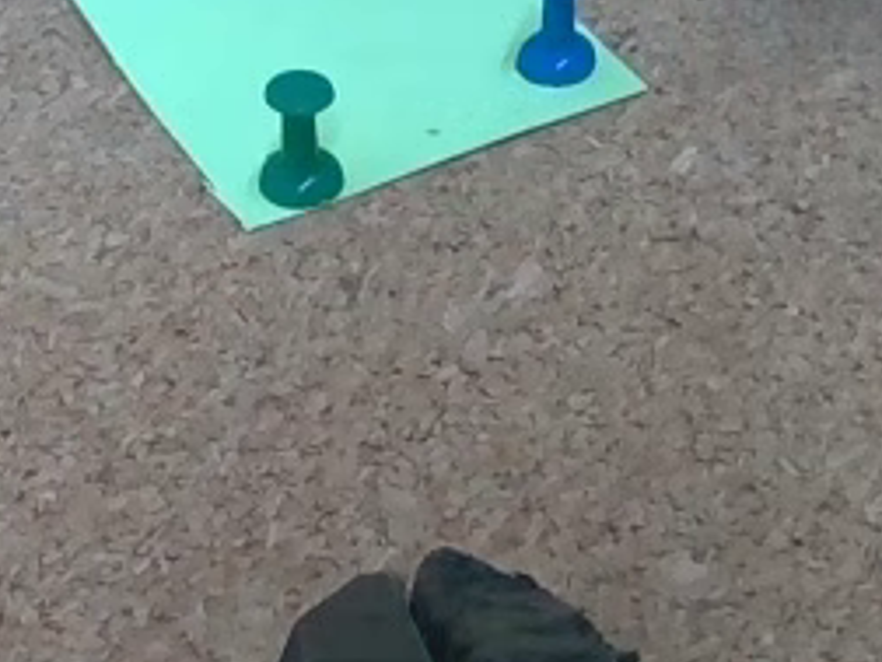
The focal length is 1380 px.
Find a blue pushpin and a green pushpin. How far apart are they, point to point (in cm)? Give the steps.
Blue pushpin: pixel (554, 15), depth ≈ 15.1 cm
Green pushpin: pixel (295, 138), depth ≈ 14.1 cm
Gap across the image ≈ 3.3 cm
Depth gap = 15.1 - 14.1 = 1.0 cm
Total distance = √(gap across the image² + depth gap²) = √(3.3² + 1.0²) = 3.4 cm
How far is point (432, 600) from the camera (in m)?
0.097
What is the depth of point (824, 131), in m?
0.145
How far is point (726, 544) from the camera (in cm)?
11.2
